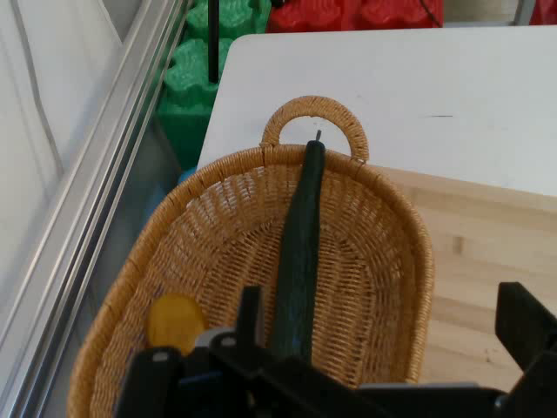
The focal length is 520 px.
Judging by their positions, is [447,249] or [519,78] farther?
[519,78]

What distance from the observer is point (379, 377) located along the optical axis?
0.44 meters

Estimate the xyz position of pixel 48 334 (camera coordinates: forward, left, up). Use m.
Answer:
(0.570, 0.248, -0.136)

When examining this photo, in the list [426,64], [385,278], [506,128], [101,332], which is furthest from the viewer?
[426,64]

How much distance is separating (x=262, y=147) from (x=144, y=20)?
0.47m

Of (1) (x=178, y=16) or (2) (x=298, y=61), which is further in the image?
(1) (x=178, y=16)

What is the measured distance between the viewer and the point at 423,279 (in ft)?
1.39

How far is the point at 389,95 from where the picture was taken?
67.4 cm

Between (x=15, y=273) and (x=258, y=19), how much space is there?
23.20 inches

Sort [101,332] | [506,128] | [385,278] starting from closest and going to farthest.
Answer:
[101,332] → [385,278] → [506,128]

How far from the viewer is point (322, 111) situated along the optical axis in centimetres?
48.8

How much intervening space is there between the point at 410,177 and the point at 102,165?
0.39 meters

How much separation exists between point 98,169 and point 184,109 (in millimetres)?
201

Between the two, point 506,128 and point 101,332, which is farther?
point 506,128

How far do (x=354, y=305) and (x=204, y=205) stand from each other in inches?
6.97

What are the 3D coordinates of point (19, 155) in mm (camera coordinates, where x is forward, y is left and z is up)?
(622, 303, 62)

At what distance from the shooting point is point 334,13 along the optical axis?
94.7 centimetres

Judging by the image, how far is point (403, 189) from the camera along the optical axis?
1.857 ft

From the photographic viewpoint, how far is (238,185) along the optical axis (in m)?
0.54

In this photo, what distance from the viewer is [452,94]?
0.66m

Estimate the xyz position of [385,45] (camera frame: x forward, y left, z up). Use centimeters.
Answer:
(73.0, -14.7, 22.5)

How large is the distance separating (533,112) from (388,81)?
0.579 ft

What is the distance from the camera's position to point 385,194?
0.49 m
